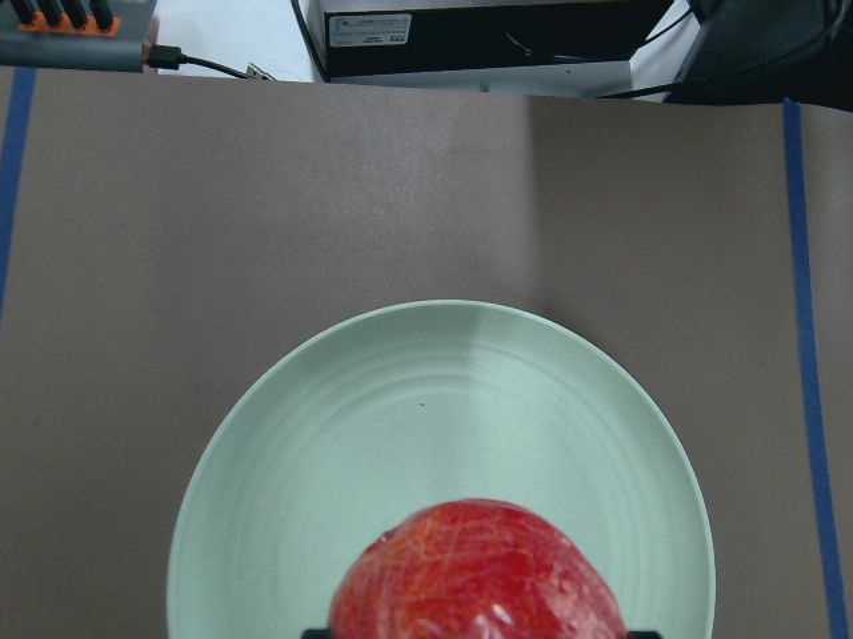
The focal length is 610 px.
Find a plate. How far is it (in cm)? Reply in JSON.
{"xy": [419, 405], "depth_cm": 29.2}
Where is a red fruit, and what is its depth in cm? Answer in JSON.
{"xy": [472, 569], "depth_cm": 19.6}
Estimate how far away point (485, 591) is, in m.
0.190
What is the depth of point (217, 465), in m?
0.257
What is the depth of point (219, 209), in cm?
30.3
